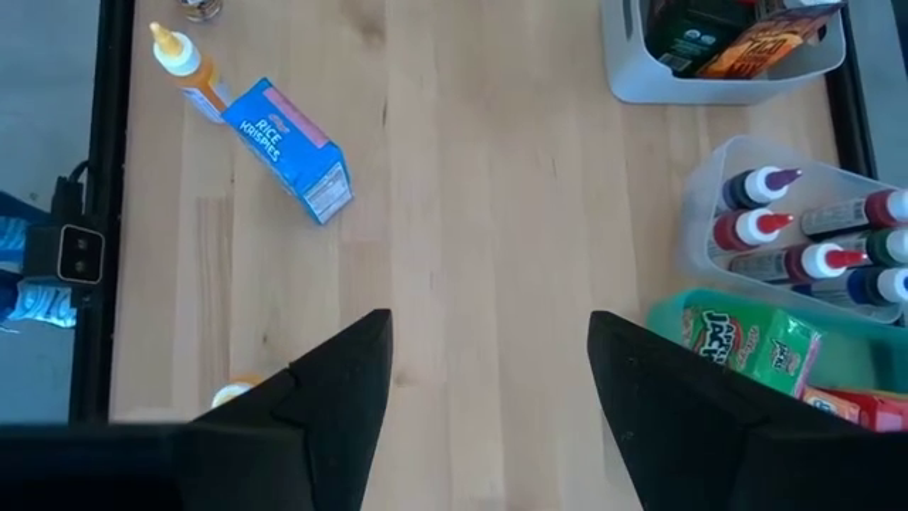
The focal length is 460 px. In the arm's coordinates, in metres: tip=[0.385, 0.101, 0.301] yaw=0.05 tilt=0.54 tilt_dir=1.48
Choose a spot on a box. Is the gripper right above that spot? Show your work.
Box: at (301, 155)
Where the gripper would land: (435, 333)
Gap right in the picture ≈ -0.094 m
Gap up in the picture ≈ 0.114 m
Picture right, in the arm's axes = (cos(yaw), sin(yaw)) = (cos(0.05), sin(0.05)) = (0.999, 0.050)
Picture up, in the arm's axes = (-sin(yaw), cos(yaw)) = (-0.050, 0.999)
Move = gap right × picture right + gap up × picture up = -0.094 × (0.999, 0.050) + 0.114 × (-0.050, 0.999) = (-0.100, 0.109) m
New position = tip + move = (0.385, 0.101) + (-0.100, 0.109) = (0.285, 0.210) m
Distance to move = √((-0.100)² + 0.109²) = 0.148 m
Lined up (within 0.02 m)? 0.148 ≥ 0.02, so no
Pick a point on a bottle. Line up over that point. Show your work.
Bottle: at (187, 64)
Where the gripper would land: (435, 333)
Gap right in the picture ≈ -0.189 m
Gap up in the picture ≈ 0.195 m
Picture right, in the arm's axes = (cos(yaw), sin(yaw)) = (cos(0.05), sin(0.05)) = (0.999, 0.050)
Picture up, in the arm's axes = (-sin(yaw), cos(yaw)) = (-0.050, 0.999)
Move = gap right × picture right + gap up × picture up = -0.189 × (0.999, 0.050) + 0.195 × (-0.050, 0.999) = (-0.199, 0.185) m
New position = tip + move = (0.385, 0.101) + (-0.199, 0.185) = (0.186, 0.286) m
Distance to move = √((-0.199)² + 0.185²) = 0.272 m
Lined up before the move (within 0.02 m)? 0.272 ≥ 0.02, so no
